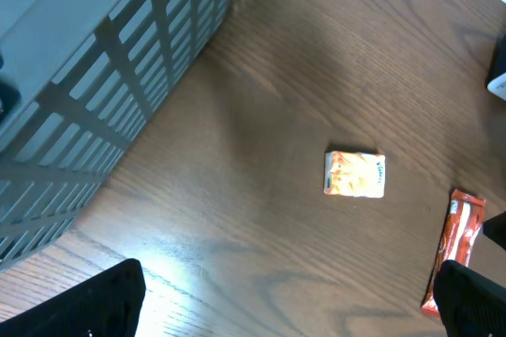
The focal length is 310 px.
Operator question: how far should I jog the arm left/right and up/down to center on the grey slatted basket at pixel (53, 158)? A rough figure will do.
0.14 metres left and 0.00 metres up, then it's aligned.
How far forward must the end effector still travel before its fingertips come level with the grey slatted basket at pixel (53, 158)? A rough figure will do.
Estimated 0.09 metres.
